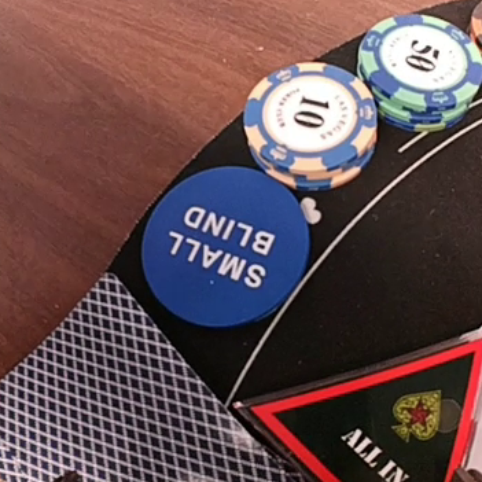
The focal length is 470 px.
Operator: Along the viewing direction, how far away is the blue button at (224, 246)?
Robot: About 13.0 centimeters
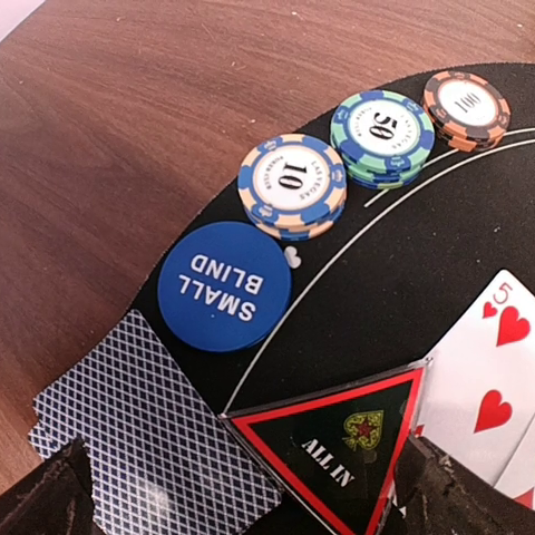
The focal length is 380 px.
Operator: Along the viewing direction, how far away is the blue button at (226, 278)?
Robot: About 13.2 centimeters
